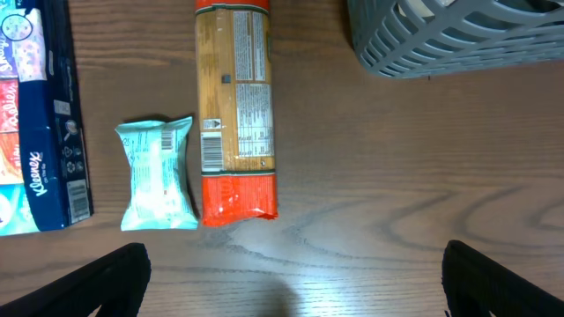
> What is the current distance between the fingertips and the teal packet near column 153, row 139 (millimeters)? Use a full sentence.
The separation between the fingertips and the teal packet near column 153, row 139 measures 263 millimeters.
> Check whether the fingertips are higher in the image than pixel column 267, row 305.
Yes.
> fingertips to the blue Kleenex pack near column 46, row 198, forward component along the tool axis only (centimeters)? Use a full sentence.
Ignoring sideways offset, the blue Kleenex pack near column 46, row 198 is ahead of the fingertips along the approach axis by 17.2 centimeters.
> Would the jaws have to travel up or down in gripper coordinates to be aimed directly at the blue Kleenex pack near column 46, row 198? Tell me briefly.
It's down in the gripper's frame.
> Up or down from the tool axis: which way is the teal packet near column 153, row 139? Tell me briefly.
It's down in the gripper's frame.
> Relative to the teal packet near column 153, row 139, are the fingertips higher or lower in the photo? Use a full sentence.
The fingertips are lower in the photo.
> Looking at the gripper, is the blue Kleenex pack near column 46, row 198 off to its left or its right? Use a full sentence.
To reach the blue Kleenex pack near column 46, row 198, the hand has to go left.
